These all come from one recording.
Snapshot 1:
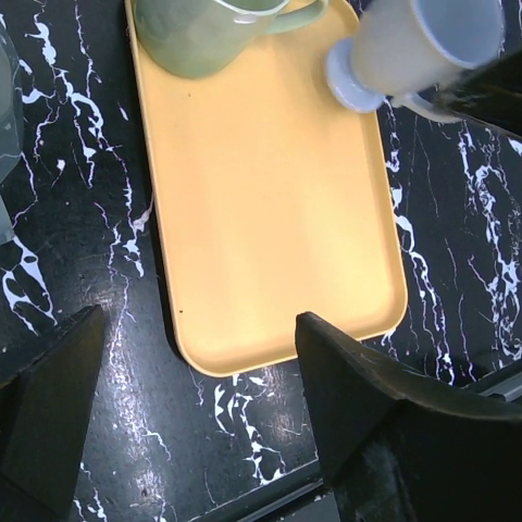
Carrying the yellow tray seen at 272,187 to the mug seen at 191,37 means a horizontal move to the left in the frame.
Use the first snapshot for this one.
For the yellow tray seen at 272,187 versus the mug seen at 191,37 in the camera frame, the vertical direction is down.
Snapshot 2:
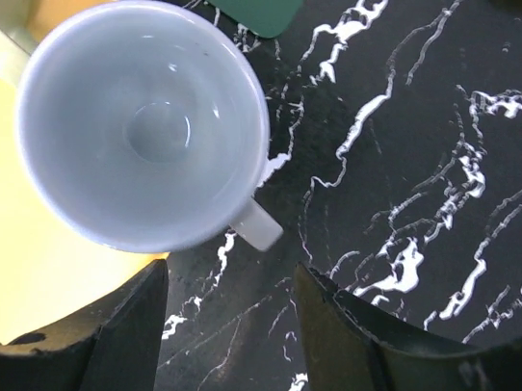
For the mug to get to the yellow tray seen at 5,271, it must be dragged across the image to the left.
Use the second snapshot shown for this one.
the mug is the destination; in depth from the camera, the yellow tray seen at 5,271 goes closer
